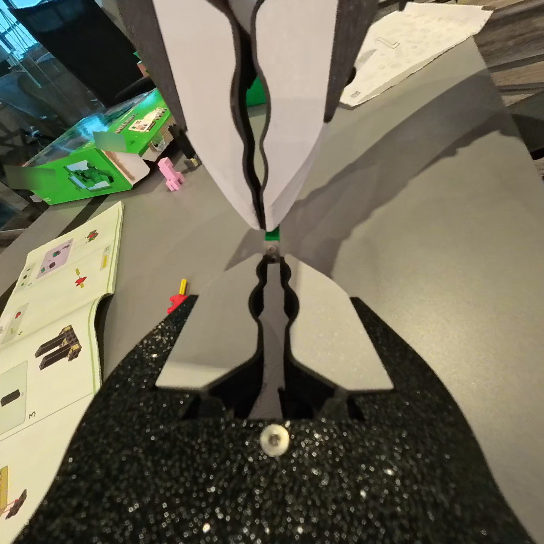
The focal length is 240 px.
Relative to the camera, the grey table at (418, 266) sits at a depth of 6.6 inches.
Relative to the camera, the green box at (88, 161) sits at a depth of 14.9 inches.
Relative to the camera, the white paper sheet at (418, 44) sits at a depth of 13.3 inches.
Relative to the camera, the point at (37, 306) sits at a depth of 11.7 inches.
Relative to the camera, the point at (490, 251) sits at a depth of 6.2 inches.
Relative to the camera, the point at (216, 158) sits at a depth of 4.2 inches.
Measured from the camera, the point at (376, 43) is 14.0 inches away.
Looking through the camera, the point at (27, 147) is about 109.9 inches away.
